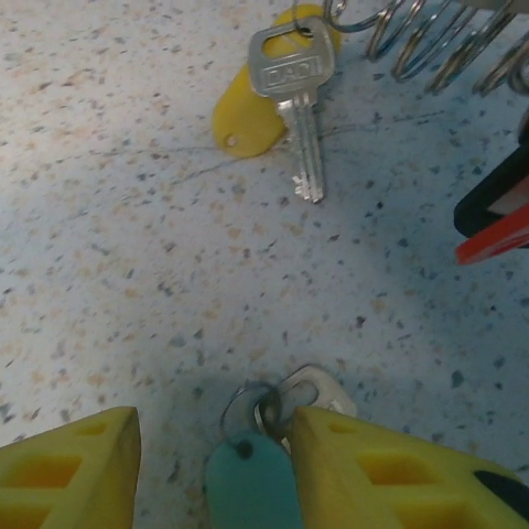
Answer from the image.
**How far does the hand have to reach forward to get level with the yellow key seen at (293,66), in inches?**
Approx. 2.3 inches.

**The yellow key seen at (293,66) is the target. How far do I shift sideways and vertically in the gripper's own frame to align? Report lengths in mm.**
The gripper should go 21 millimeters to the right and 70 millimeters up.

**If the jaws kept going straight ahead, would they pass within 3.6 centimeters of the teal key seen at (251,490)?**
Yes

